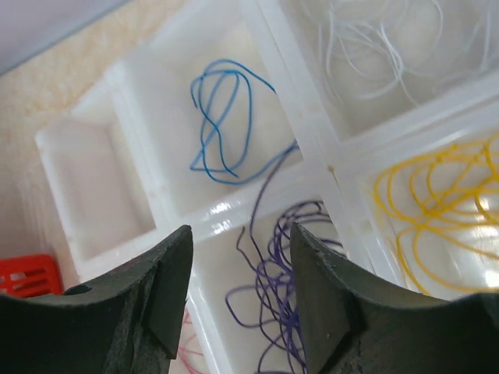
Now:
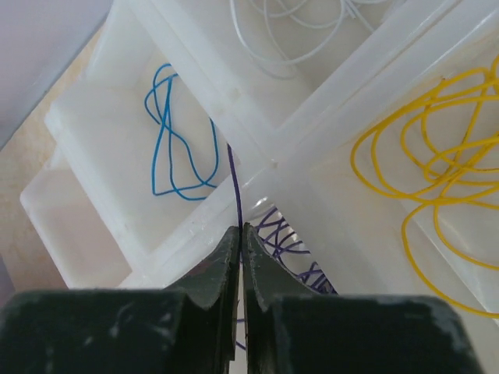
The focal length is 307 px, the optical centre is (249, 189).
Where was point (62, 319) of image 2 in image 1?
on the gripper
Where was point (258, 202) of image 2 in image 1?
moved
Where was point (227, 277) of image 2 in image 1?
on the gripper
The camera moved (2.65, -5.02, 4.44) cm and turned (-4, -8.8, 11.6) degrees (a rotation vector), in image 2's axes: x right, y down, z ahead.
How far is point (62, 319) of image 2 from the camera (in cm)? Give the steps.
Same point in image 1: it moves with the camera, so can't triangulate
Depth by eye ~ 3.1 cm
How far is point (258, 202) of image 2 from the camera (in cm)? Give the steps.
Same point in image 1: it moved, so can't triangulate
Depth by eye ~ 13.3 cm
